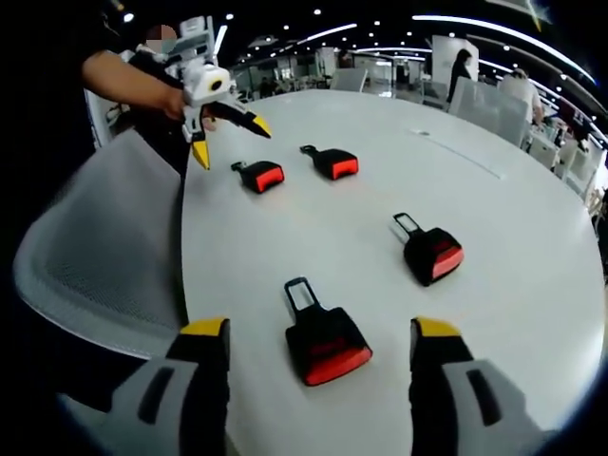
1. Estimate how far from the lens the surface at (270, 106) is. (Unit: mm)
About 925 mm.
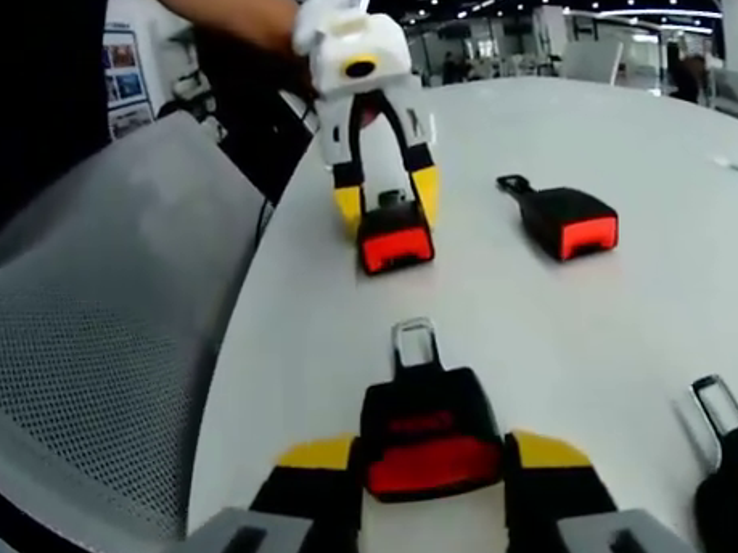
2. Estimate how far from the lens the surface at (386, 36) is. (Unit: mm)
About 195 mm.
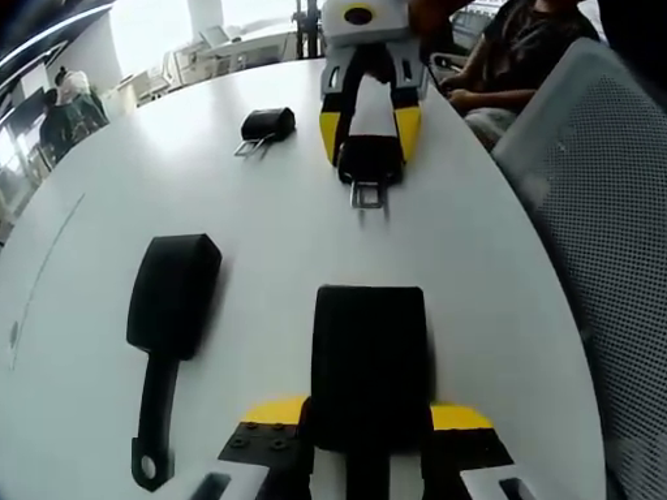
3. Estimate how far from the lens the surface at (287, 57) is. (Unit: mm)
About 2170 mm.
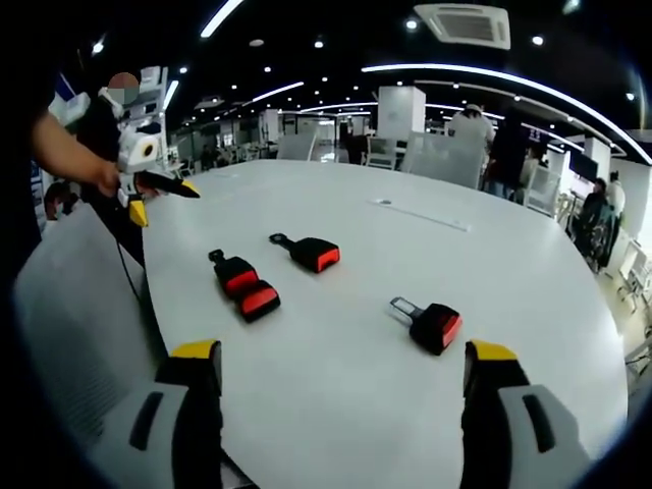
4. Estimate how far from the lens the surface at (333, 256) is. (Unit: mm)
About 322 mm.
